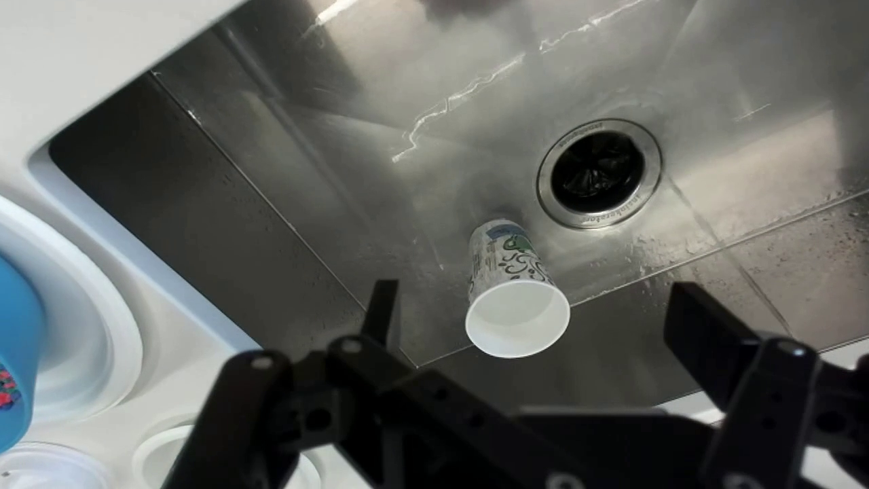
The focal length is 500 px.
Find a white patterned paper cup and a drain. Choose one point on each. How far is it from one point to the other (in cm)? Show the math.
White patterned paper cup: at (517, 318), depth ≈ 43.2 cm
Drain: at (599, 175), depth ≈ 47.3 cm
Difference across the image ≈ 15.4 cm
Depth difference = 47.3 - 43.2 = 4.1 cm
Total distance = √(difference across the image² + depth difference²) = √(15.4² + 4.1²) = 15.9 cm
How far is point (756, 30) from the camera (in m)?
0.392
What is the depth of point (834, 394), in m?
0.110
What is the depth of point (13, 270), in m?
0.291
